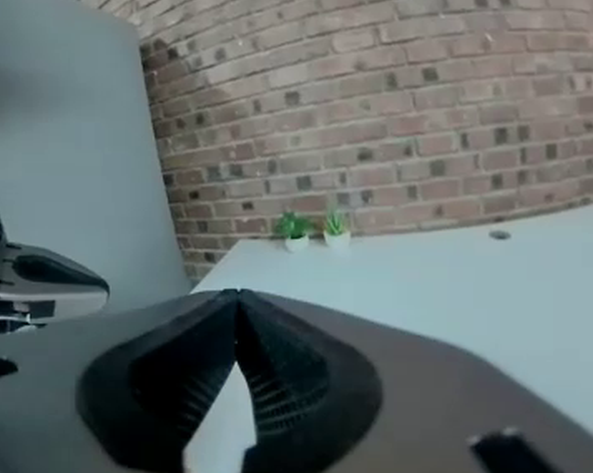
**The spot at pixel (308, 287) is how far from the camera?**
The depth is 21.6 inches.

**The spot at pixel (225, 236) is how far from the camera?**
The depth is 32.0 inches.

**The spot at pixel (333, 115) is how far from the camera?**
The depth is 23.9 inches.

